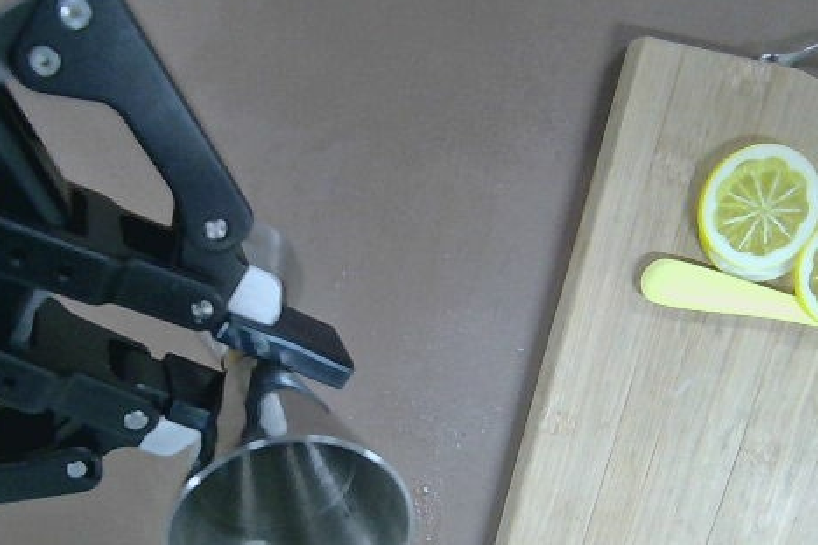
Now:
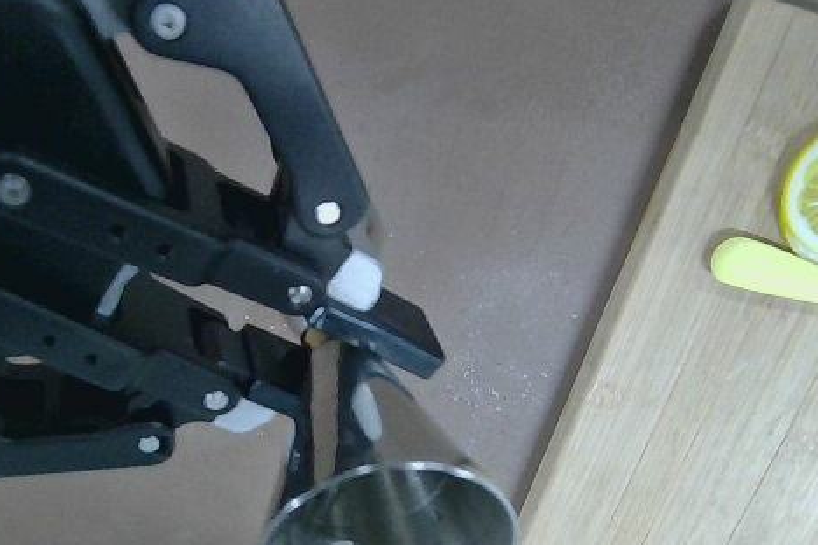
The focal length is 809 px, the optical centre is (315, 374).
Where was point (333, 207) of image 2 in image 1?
[221, 223]
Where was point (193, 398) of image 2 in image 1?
[113, 419]
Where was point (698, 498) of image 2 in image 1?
[664, 518]
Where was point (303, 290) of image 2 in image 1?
[205, 305]
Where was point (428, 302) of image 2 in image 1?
[378, 347]
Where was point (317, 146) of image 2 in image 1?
[205, 166]
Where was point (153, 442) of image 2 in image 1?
[80, 467]
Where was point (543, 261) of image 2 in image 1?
[484, 299]
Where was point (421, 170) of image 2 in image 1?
[358, 223]
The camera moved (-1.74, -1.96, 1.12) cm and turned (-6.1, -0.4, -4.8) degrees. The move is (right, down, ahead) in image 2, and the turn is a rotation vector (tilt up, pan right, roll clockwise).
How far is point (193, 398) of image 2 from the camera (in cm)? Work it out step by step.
Match in image 1: (113, 419)
Lens distortion: small
Corrected for the turn = (113, 419) rotated by (6.1, 0.4, 4.8) degrees = (119, 316)
Disparity in y = 316 - 398 = -82 px
Pixels from centre = 316 - 374 = -58 px
Depth = (focal length * move down - pixels from centre * move ahead) / disparity = (809 * (-1.96) - (-58) * 1.12) / (-82) = (-1585.64 - (-64.96)) / (-82) = -1520.68 / (-82) = 18.5 cm
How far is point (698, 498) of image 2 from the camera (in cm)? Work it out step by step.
Match in image 1: (664, 518)
Lens distortion: small
Corrected for the turn = (664, 518) rotated by (6.1, 0.4, 4.8) degrees = (656, 459)
Disparity in x = 656 - 698 = -42 px
Pixels from centre = 656 - 315 = 341 px
Depth = (focal length * move right - pixels from centre * move ahead) / disparity = (809 * (-1.74) - 341 * 1.12) / (-42) = (-1407.66 - 381.92) / (-42) = -1789.58 / (-42) = 42.6 cm
